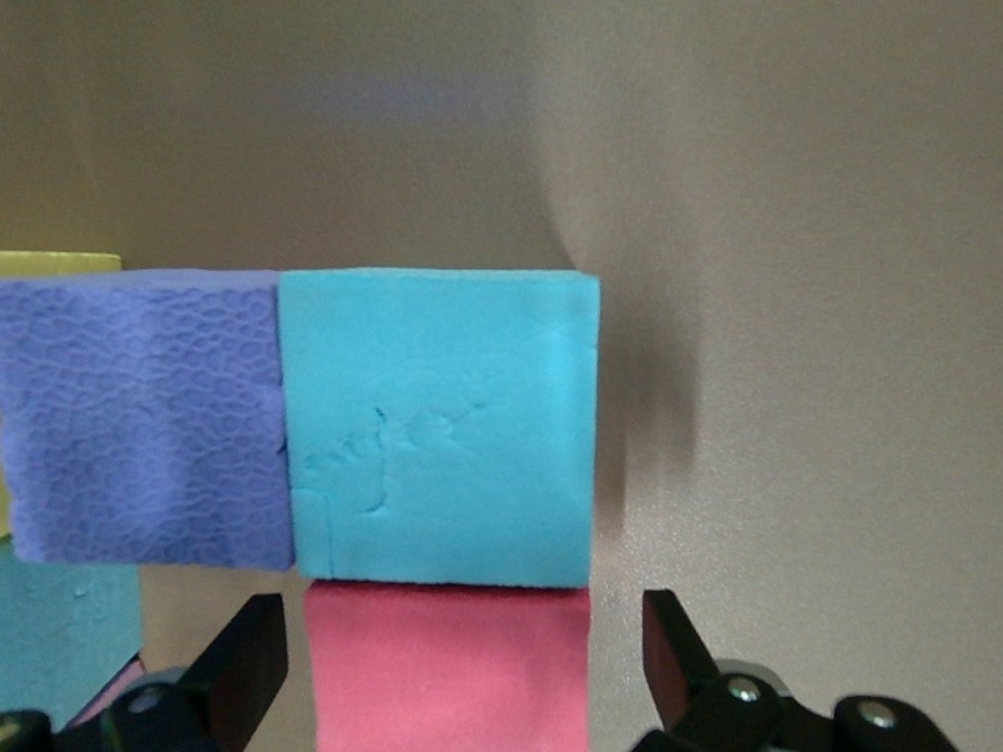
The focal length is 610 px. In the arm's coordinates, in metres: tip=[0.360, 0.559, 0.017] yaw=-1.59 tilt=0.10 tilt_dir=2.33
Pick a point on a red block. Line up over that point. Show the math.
Red block: at (447, 668)
Spot straight below the gripper: (465, 599)
Offset right in the picture ≈ 0.002 m
Offset up in the picture ≈ 0.008 m (measured parallel to the ground, though from here the point appears below the landing spot)
Picture right, in the arm's axes = (cos(yaw), sin(yaw)) = (cos(-1.59), sin(-1.59)) = (-0.019, -1.000)
Picture up, in the arm's axes = (-sin(yaw), cos(yaw)) = (1.000, -0.019)
Move = offset right · picture right + offset up · picture up = 0.002 · (-0.019, -1.000) + 0.008 · (1.000, -0.019) = (0.008, -0.002) m
Target = tip + move = (0.360, 0.559) + (0.008, -0.002) = (0.368, 0.557) m
Distance to move = √(0.008² + (-0.002)²) = 0.008 m
Lined up to begin with (within 0.02 m)? 0.008 < 0.02, so yes
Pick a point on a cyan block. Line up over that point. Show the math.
Cyan block: at (438, 422)
Spot straight below the gripper: (465, 599)
Offset right in the picture ≈ 0.002 m
Offset up in the picture ≈ 0.060 m
Picture right, in the arm's axes = (cos(yaw), sin(yaw)) = (cos(-1.59), sin(-1.59)) = (-0.019, -1.000)
Picture up, in the arm's axes = (-sin(yaw), cos(yaw)) = (1.000, -0.019)
Move = offset right · picture right + offset up · picture up = 0.002 · (-0.019, -1.000) + 0.060 · (1.000, -0.019) = (0.060, -0.003) m
Target = tip + move = (0.360, 0.559) + (0.060, -0.003) = (0.420, 0.556) m
Distance to move = √(0.060² + (-0.003)²) = 0.060 m
Lined up to begin with (within 0.02 m)? 0.060 ≥ 0.02, so no
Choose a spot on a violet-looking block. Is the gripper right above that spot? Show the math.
Violet-looking block: at (151, 415)
Spot straight below the gripper: (465, 599)
Offset right in the picture ≈ -0.053 m
Offset up in the picture ≈ 0.062 m
Picture right, in the arm's axes = (cos(yaw), sin(yaw)) = (cos(-1.59), sin(-1.59)) = (-0.019, -1.000)
Picture up, in the arm's axes = (-sin(yaw), cos(yaw)) = (1.000, -0.019)
Move = offset right · picture right + offset up · picture up = -0.053 · (-0.019, -1.000) + 0.062 · (1.000, -0.019) = (0.063, 0.052) m
Target = tip + move = (0.360, 0.559) + (0.063, 0.052) = (0.423, 0.611) m
Distance to move = √(0.063² + 0.052²) = 0.082 m
Lined up (within 0.02 m)? 0.082 ≥ 0.02, so no
